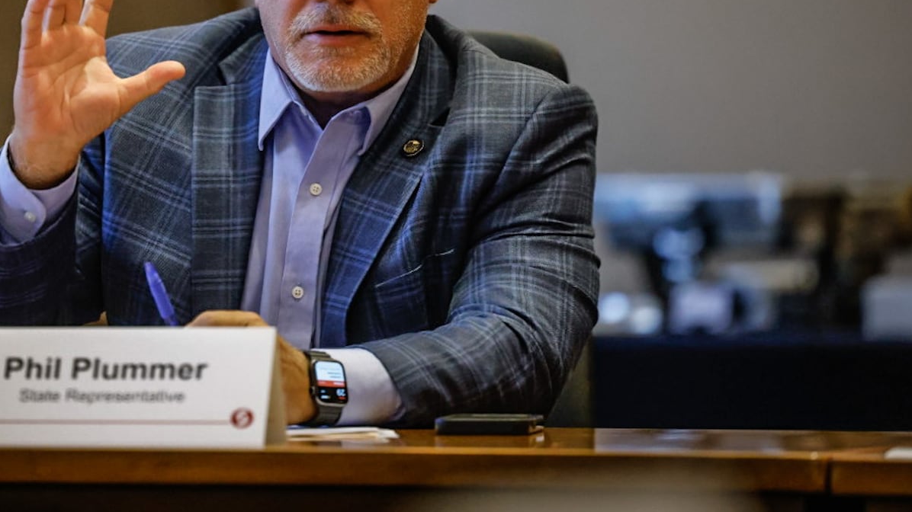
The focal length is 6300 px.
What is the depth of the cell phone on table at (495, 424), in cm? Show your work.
Opposite edges: (434, 425), (543, 424)
True span ≈ 8.4 cm
Span in pixels = √((543 - 434)² + (425 - 424)²) = 109 px
Distance from the camera = focal length × true span / span in pixels = 6300 × 8.4 / 109 = 485.5 cm
